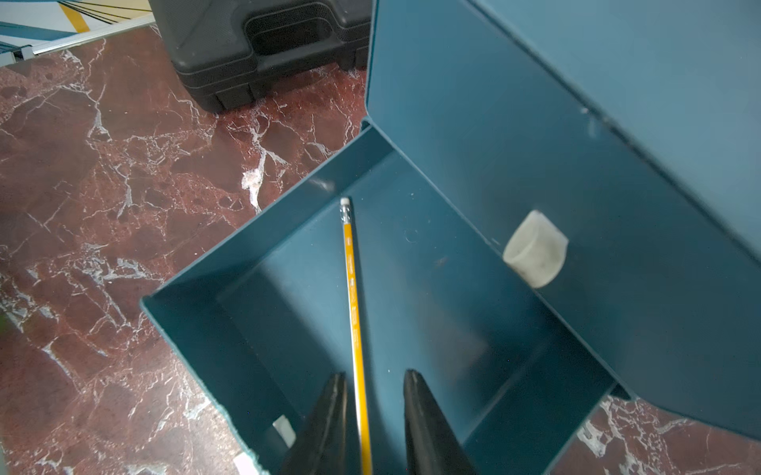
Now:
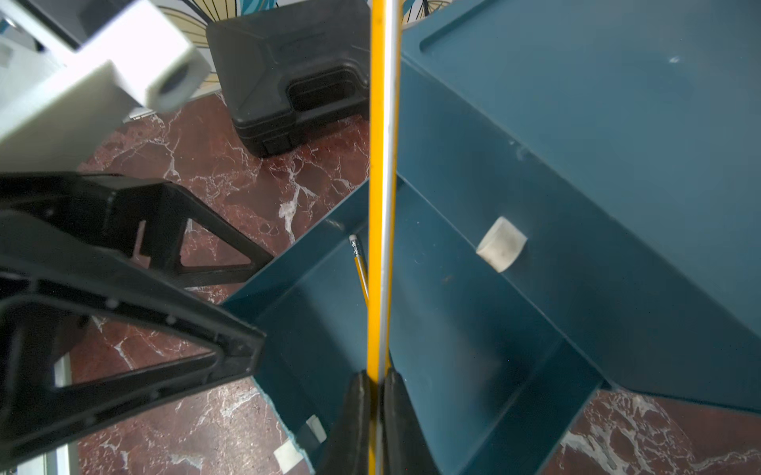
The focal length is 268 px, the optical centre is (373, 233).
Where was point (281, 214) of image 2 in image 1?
[244, 184]
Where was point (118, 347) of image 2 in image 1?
[47, 349]
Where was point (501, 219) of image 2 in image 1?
[535, 212]
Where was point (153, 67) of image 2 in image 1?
out of view
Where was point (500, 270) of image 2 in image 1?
[535, 284]
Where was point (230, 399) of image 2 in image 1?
[194, 399]
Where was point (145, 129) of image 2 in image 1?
[56, 70]
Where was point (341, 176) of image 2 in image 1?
[315, 139]
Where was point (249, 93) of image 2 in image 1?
[193, 26]
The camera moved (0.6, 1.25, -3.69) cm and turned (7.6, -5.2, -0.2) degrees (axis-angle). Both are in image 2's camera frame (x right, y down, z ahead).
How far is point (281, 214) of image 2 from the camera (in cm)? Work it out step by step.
Match in image 1: (244, 184)
Lens distortion: small
Without the rotation = (244, 184) rotated by (-7.6, 5.2, 0.2) degrees = (275, 221)
Shift in y = 221 - 214 = 7 px, too small to triangulate
Depth by eye ≈ 33.3 cm
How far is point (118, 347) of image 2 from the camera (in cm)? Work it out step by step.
Match in image 1: (47, 349)
Lens distortion: small, but non-square pixels can throw off triangulation
Depth by eye ≈ 27.3 cm
